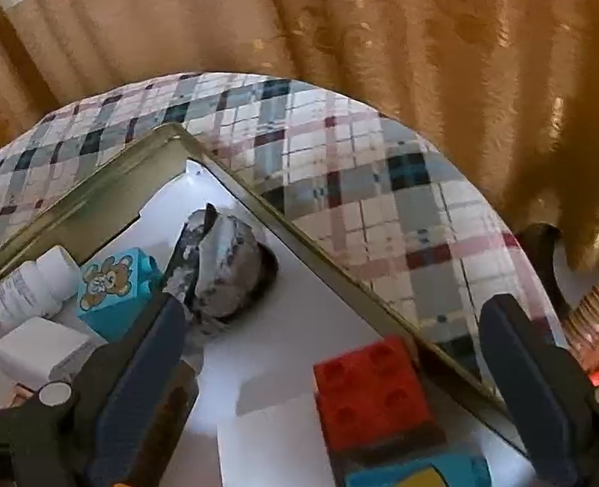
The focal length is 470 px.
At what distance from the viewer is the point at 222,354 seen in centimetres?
21.0

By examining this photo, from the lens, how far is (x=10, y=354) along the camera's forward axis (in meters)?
0.203

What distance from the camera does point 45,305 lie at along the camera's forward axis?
238 mm

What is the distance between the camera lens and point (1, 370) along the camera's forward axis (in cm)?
23.7

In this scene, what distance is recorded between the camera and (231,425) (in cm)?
16.1

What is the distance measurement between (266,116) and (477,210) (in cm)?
15.9

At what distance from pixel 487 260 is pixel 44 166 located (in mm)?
359

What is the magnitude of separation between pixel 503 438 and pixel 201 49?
0.395 meters

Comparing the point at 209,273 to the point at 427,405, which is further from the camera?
the point at 209,273

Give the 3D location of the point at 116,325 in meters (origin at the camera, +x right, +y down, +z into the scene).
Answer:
(-0.091, 0.043, 0.219)

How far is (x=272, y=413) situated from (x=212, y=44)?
340 mm

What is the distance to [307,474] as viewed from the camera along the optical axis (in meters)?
0.141

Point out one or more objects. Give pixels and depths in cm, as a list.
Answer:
- red brick [375, 388]: 14.0 cm

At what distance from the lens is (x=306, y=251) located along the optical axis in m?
0.203

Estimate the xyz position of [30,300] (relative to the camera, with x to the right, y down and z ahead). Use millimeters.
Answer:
(-152, 37, 233)

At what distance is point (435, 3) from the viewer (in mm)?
441

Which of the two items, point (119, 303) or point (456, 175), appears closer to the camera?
point (119, 303)

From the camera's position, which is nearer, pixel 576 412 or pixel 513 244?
pixel 576 412
